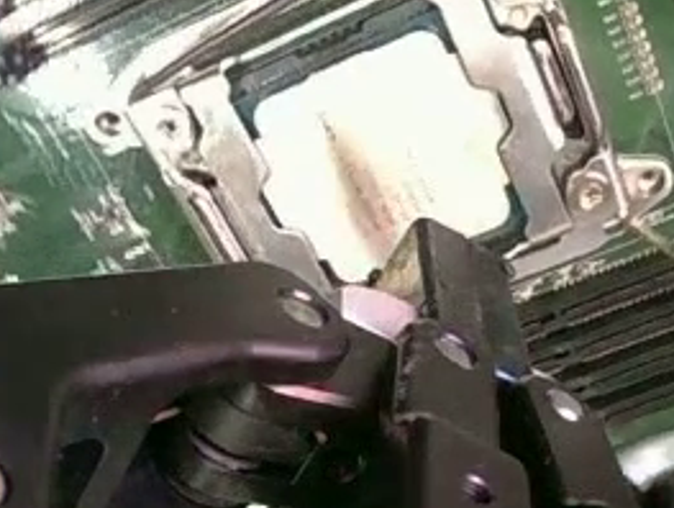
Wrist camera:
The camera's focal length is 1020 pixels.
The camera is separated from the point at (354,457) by 111 millimeters.
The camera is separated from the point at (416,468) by 90 millimeters.
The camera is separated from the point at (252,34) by 196 millimeters.
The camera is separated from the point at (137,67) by 202 millimeters.
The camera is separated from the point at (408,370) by 114 millimeters.
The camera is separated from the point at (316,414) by 111 millimeters.
